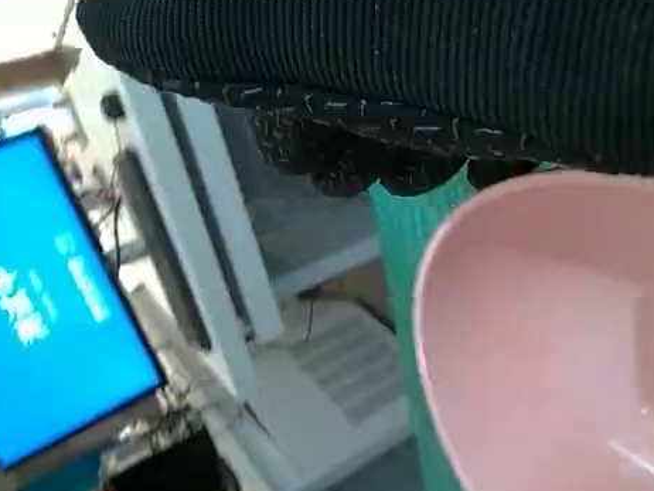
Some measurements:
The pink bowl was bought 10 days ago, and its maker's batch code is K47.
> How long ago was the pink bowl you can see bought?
10 days ago
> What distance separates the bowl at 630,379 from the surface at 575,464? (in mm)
31
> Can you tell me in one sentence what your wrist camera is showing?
A pink bowl sits close to the camera over a green surface, with black ribbed material along the top and a lit blue screen and pale framework in the blurry background.
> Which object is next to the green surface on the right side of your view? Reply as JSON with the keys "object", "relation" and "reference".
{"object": "pink bowl", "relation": "next to", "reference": "green surface"}
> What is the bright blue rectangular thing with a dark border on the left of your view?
A display screen
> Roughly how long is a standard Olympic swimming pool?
An Olympic swimming pool is 50 metres long.
